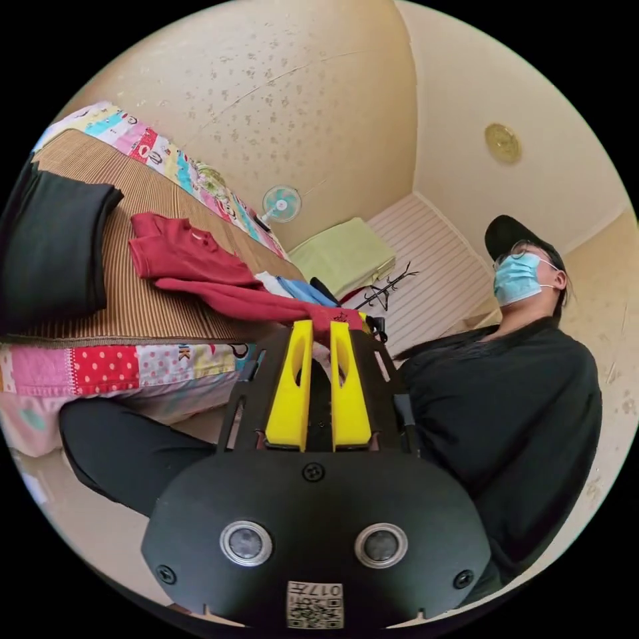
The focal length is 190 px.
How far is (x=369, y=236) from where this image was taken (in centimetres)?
267.7

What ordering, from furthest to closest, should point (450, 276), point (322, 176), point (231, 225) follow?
point (450, 276), point (322, 176), point (231, 225)

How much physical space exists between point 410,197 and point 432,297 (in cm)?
194.6

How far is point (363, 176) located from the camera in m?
2.06

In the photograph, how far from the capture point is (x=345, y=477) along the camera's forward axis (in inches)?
1.77

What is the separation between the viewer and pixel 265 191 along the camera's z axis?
1.71 metres

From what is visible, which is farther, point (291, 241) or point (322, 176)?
point (291, 241)

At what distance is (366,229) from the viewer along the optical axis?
2698mm

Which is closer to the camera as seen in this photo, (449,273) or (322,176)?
(322,176)

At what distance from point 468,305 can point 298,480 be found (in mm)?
3310

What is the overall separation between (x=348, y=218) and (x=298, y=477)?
330.3 cm

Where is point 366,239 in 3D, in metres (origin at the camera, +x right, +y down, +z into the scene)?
(0.678, -1.338, 2.679)

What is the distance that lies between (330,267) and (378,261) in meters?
0.72

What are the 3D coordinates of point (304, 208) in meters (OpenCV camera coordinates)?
(-0.240, -1.554, 2.204)

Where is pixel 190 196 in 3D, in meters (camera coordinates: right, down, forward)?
(-0.737, -0.717, 0.733)

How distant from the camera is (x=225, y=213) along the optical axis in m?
1.10

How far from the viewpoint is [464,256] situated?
2456 mm

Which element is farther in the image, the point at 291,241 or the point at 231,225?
the point at 291,241

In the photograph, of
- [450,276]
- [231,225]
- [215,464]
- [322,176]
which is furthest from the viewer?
[450,276]

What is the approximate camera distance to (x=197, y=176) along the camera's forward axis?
942mm

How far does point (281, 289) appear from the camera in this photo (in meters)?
0.93

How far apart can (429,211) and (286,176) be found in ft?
8.38

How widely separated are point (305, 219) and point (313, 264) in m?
0.68
